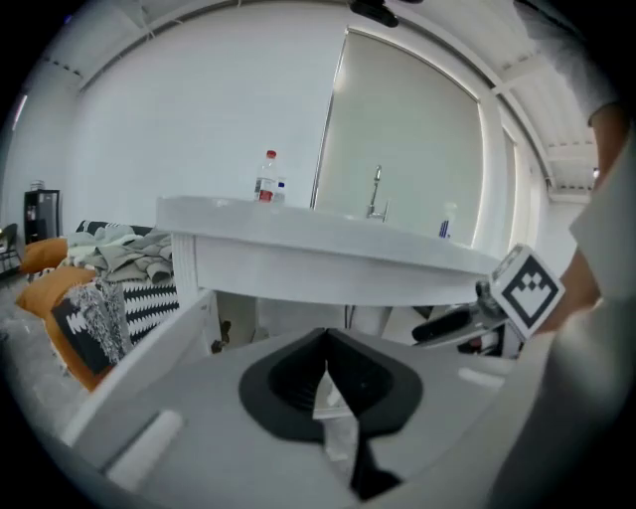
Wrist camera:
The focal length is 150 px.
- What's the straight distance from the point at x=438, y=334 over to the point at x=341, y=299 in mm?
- I'd say 166 mm.
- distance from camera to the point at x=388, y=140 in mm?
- It's roughly 751 mm from the lens.
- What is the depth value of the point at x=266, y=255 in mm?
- The camera is 197 mm from the point at x=266, y=255.
